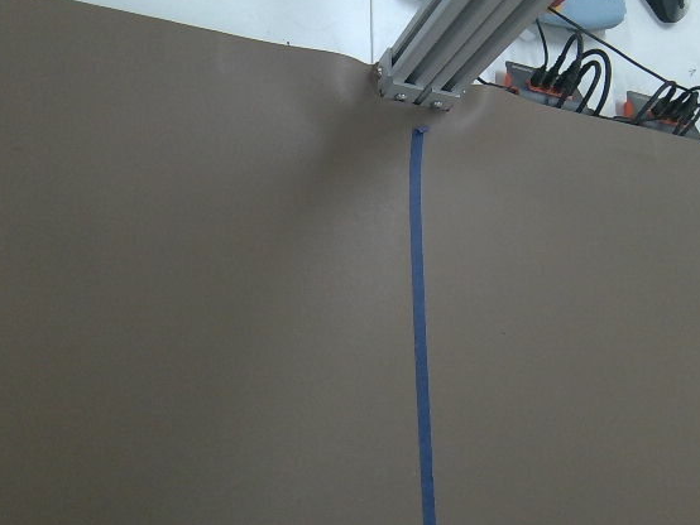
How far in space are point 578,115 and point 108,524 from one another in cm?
50.4

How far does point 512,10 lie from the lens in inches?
14.94

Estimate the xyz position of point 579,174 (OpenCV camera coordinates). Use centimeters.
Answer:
(20.7, -7.9, 53.2)

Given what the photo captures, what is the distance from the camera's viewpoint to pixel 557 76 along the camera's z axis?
25.61 inches

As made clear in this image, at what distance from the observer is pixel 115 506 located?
336 mm

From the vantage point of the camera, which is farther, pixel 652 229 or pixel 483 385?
pixel 652 229

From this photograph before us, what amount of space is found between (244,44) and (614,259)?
0.361 m

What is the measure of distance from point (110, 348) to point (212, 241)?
94 millimetres

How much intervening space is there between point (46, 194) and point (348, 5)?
388 millimetres

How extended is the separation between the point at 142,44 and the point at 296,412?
0.277 meters

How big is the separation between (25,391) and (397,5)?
20.65 inches

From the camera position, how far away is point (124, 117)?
1.308 ft

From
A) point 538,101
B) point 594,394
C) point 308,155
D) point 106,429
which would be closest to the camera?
point 106,429

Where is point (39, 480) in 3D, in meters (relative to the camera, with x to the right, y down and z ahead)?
(-0.174, 0.122, 0.326)

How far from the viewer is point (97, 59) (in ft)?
1.322

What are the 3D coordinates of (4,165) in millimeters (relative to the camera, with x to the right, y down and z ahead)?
(-213, -59, 364)

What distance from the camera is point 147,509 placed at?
1.117 feet

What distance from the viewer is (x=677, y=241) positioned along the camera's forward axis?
0.555 meters

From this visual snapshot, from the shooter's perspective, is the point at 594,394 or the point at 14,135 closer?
the point at 14,135

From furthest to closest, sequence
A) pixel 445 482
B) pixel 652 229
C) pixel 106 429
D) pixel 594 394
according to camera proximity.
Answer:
1. pixel 652 229
2. pixel 594 394
3. pixel 445 482
4. pixel 106 429

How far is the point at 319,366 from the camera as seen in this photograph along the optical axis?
1.312 ft

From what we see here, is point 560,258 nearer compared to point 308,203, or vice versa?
point 308,203

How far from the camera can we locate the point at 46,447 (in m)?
0.331
